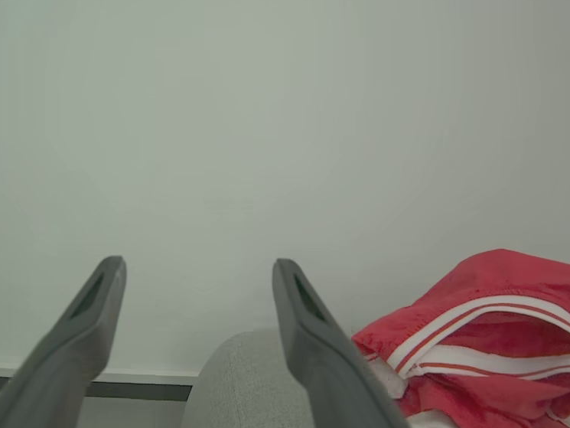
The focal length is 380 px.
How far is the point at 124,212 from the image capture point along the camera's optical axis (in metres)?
0.596

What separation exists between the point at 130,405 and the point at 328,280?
1.546 feet

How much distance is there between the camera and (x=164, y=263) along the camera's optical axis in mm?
641

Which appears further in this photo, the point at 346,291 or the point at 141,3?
the point at 346,291

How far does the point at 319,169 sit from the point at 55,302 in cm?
53.0

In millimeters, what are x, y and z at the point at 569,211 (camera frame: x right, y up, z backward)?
(523, 2, -801)

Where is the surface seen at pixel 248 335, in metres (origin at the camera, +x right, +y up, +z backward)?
(-0.045, -0.153, -0.462)

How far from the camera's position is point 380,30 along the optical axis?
2.032 feet

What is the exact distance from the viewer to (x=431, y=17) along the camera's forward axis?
633 mm

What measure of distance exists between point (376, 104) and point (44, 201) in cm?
56.5

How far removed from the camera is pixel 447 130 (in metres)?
0.696

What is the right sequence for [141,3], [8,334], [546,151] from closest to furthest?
1. [141,3]
2. [8,334]
3. [546,151]

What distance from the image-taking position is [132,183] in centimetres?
58.7

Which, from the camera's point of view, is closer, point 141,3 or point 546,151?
point 141,3

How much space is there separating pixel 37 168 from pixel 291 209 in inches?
16.90

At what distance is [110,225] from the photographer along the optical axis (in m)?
0.596

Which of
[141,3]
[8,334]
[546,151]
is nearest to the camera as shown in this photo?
[141,3]

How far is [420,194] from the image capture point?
2.366 ft

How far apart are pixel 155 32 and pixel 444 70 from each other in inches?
17.81

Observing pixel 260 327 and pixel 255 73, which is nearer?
pixel 255 73

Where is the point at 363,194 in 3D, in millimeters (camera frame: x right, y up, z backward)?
(132, 32, -697)

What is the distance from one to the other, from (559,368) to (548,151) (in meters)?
0.581

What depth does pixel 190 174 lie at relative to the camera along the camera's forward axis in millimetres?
609
